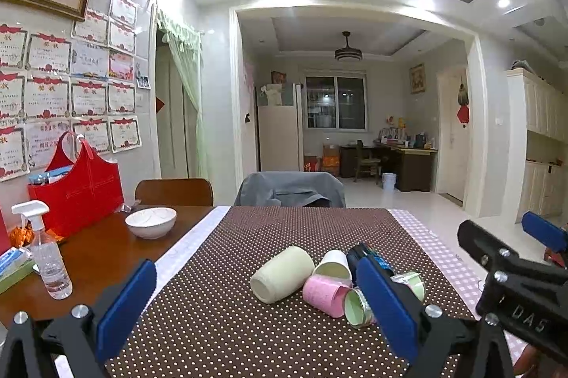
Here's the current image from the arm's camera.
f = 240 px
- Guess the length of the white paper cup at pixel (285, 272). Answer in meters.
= 0.122
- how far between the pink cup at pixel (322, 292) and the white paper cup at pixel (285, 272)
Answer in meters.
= 0.075
